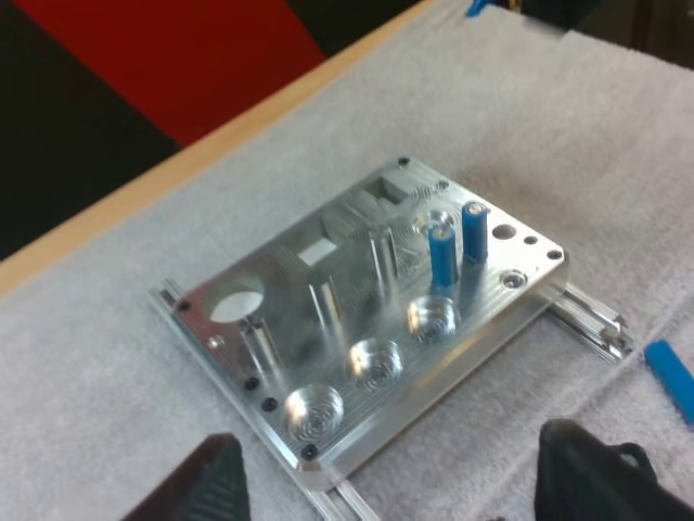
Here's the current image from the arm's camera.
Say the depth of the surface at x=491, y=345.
0.463 metres
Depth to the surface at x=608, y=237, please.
0.541 metres
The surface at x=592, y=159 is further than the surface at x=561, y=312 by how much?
0.115 metres
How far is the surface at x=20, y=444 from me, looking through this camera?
0.508 metres
